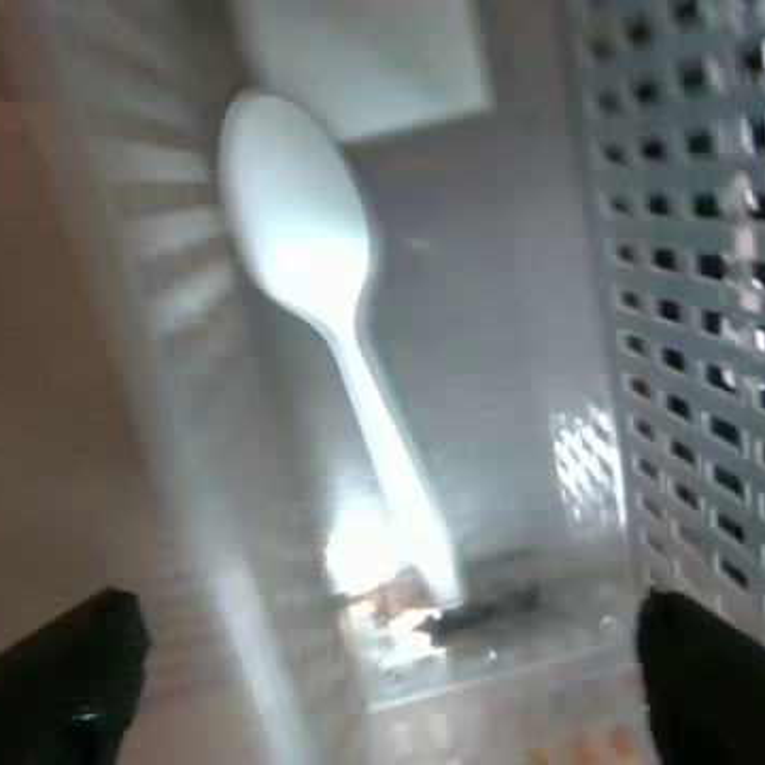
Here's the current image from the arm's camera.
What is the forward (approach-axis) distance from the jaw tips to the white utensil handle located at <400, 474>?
approx. 112mm
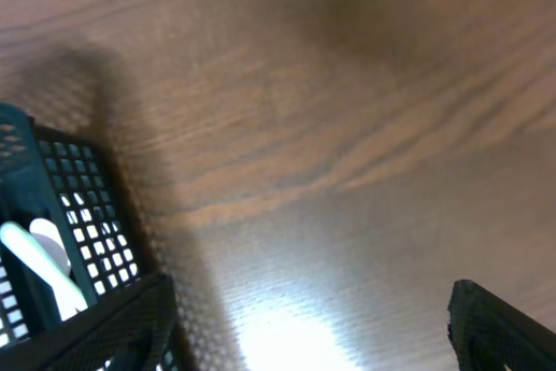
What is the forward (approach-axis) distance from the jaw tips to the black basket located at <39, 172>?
approx. 116mm
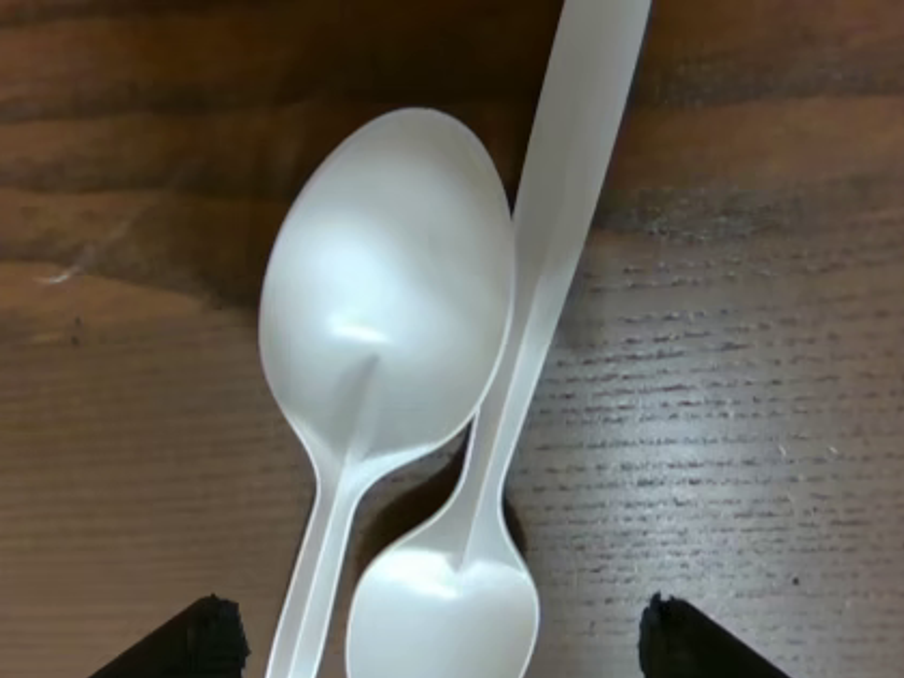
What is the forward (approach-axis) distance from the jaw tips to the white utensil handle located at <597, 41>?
approx. 32mm
